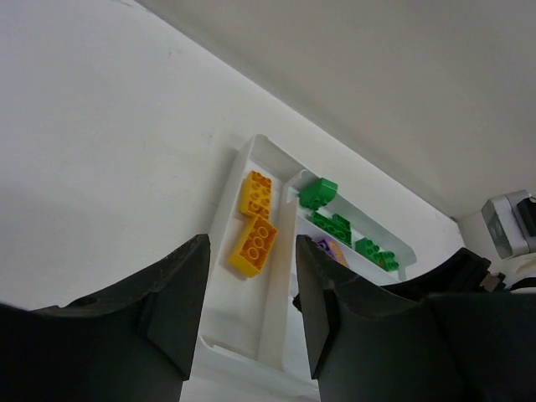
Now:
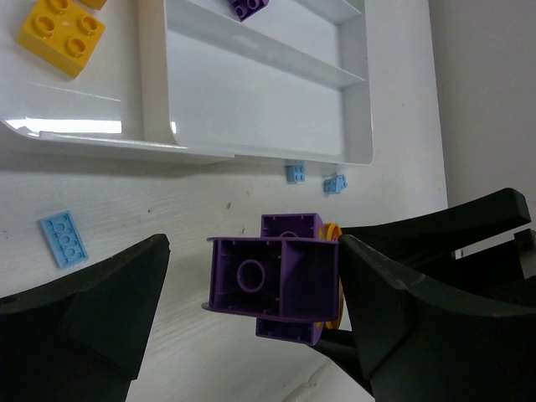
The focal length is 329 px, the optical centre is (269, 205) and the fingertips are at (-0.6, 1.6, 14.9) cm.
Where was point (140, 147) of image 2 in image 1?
[251, 365]
